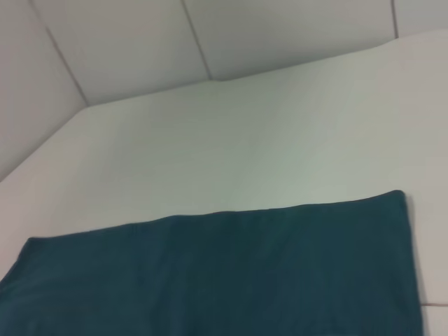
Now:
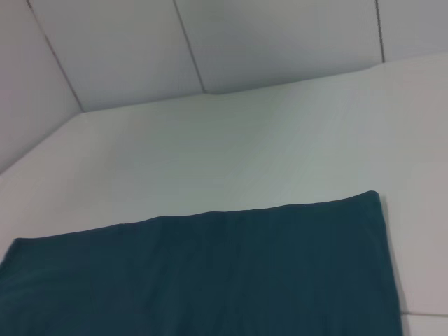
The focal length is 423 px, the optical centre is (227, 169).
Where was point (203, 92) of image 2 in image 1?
[208, 78]
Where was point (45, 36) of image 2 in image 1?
[43, 29]
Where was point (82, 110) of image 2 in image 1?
[86, 103]
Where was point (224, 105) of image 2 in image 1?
[230, 92]
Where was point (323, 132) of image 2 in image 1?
[336, 117]
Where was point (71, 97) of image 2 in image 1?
[74, 91]
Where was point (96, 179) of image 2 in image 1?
[103, 176]
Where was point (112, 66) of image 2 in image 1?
[113, 57]
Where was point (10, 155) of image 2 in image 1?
[17, 154]
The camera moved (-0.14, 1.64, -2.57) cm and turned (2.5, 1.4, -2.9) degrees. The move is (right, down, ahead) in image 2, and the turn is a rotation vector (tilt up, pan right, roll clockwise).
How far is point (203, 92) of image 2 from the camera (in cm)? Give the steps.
Match in image 1: (208, 78)
Lens distortion: small
With the camera's turn undone = (208, 78) rotated by (-2.5, -1.4, 2.9) degrees = (202, 96)
Shift in y = 96 - 92 = 4 px, too small to triangulate
Depth by eye: about 98.6 cm
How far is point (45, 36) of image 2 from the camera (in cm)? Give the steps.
Match in image 1: (43, 29)
Lens distortion: small
With the camera's turn undone = (43, 29) rotated by (-2.5, -1.4, 2.9) degrees = (40, 39)
Shift in x = 40 - 45 = -5 px, too small to triangulate
Depth by eye: about 106.7 cm
